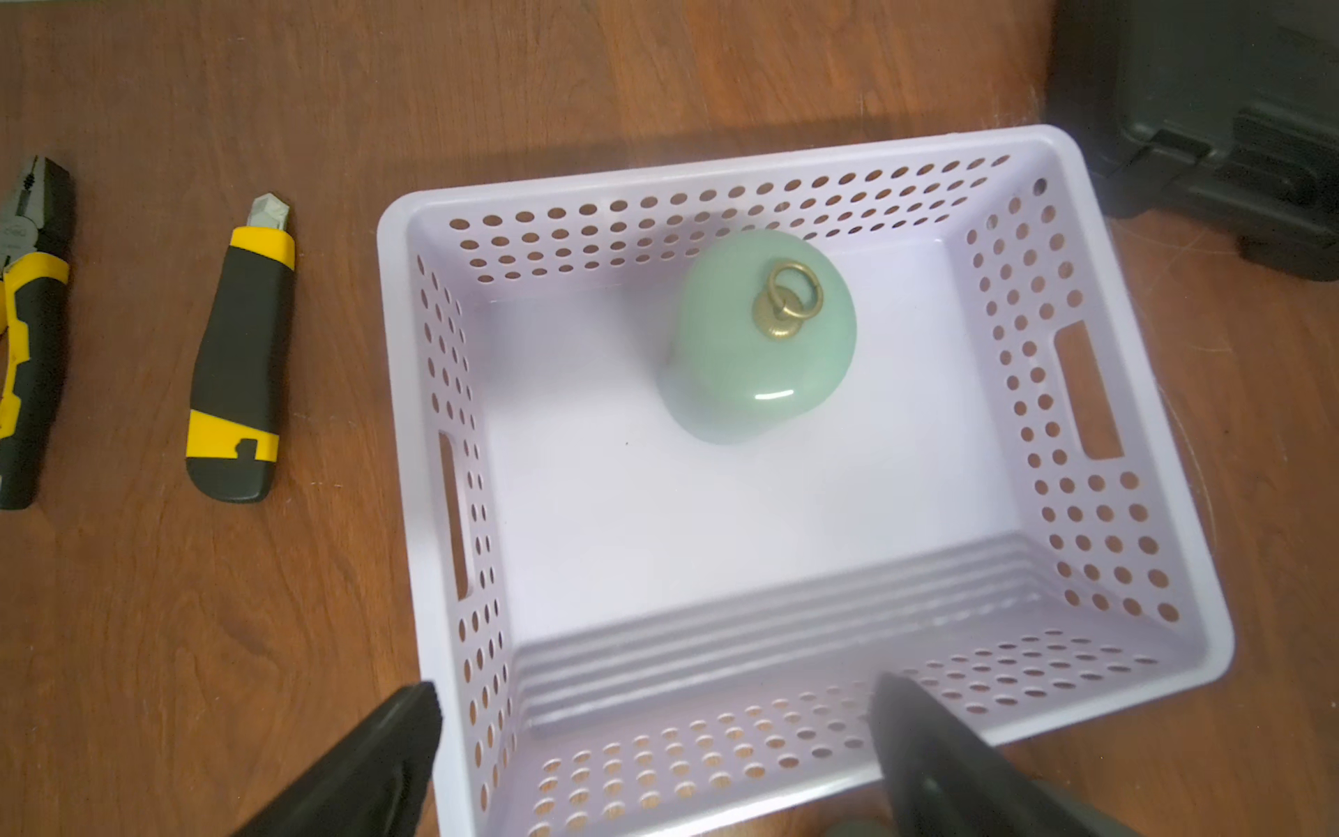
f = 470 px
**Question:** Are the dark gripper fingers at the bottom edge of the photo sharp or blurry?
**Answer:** The gripper fingers look blurry and out of focus.

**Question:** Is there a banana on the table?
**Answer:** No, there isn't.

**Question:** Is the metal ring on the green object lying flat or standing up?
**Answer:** The ring is tilted up from its round metal base.

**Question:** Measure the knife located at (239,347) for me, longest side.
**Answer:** ~6 inches

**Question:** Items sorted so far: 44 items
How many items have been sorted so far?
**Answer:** 44 items

